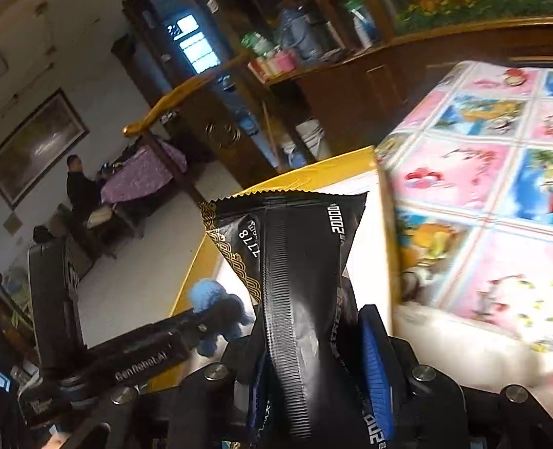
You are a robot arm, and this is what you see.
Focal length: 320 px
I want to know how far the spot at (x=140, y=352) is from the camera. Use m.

0.155 m

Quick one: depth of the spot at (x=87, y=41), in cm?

354.2 cm

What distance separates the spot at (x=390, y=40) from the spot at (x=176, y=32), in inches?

120.6 in

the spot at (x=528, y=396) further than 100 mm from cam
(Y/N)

N

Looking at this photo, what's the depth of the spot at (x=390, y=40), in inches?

49.4 in

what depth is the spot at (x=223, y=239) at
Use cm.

14.1 cm

